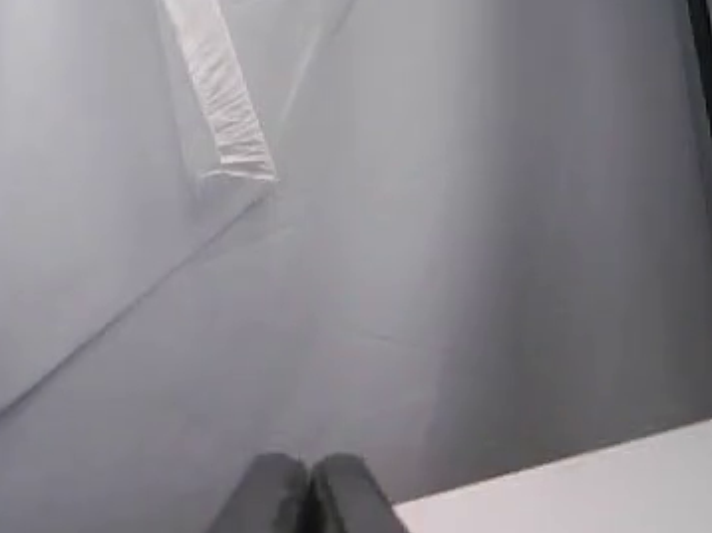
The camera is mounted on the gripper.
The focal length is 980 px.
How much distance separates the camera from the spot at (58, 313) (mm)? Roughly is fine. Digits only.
1122
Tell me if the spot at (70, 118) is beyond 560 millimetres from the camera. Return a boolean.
True
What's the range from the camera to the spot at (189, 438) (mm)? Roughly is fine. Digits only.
1161
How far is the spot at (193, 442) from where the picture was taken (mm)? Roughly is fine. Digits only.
1162
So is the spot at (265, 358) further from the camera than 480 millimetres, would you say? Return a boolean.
True
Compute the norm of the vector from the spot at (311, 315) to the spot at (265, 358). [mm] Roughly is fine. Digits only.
76
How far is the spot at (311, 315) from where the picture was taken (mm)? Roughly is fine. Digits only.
1135
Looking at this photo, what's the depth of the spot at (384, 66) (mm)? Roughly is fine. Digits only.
1077
